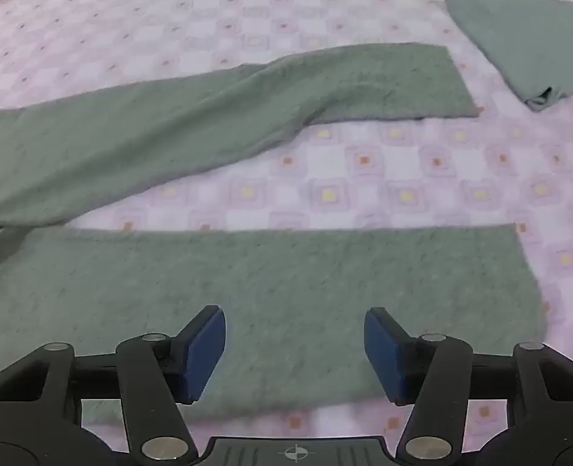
Prompt: Ranking the point at column 22, row 17 and the point at column 502, row 182 by distance from the camera, which comes out farther?
1) the point at column 502, row 182
2) the point at column 22, row 17
Response: 2)

Prompt: Checking: how far is the point at column 477, row 29 from my camera right now?
1) 15.8 cm
2) 57.0 cm
3) 108.0 cm
4) 30.0 cm
Response: 2)

Prompt: Looking at this photo, what's the depth of the point at column 491, row 79?
1) 232.1 cm
2) 490.7 cm
3) 51.9 cm
4) 109.8 cm
Response: 3)

Prompt: Can you tell how far the point at column 59, row 269 is from the camera?
1) 38.7 cm
2) 122.8 cm
3) 83.6 cm
4) 56.9 cm
Response: 1)

Prompt: Depth estimate for the point at column 330, row 230, please.
1) 231.7 cm
2) 129.7 cm
3) 72.6 cm
4) 40.7 cm
Response: 4)

